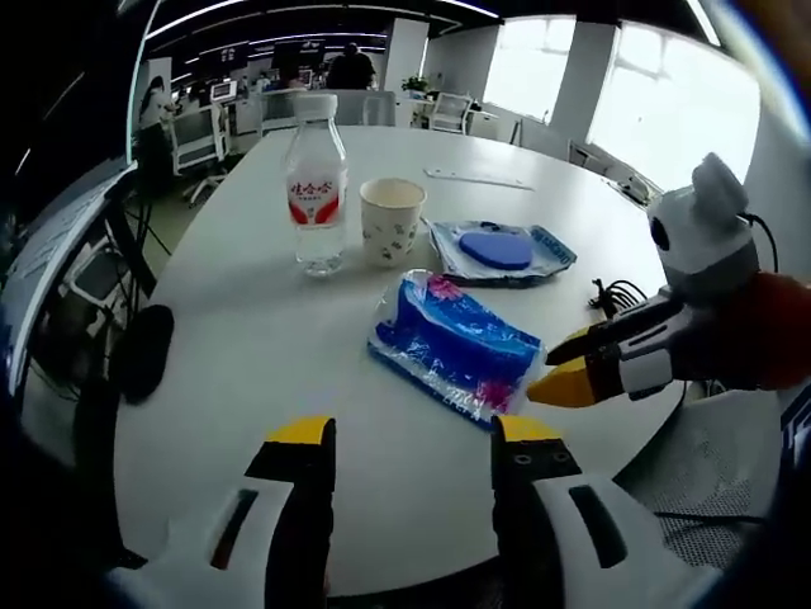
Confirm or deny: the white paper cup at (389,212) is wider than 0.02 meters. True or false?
true
